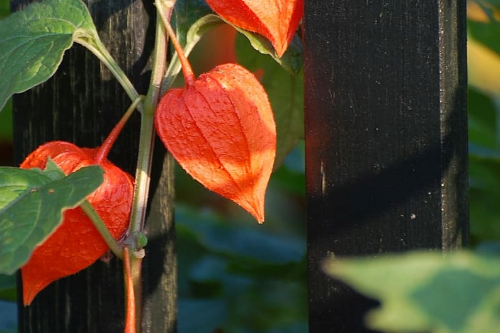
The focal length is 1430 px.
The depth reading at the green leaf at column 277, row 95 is 49.3 cm.
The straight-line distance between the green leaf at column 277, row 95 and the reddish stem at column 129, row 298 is 10.5 cm.
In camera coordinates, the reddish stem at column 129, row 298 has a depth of 42.2 cm.
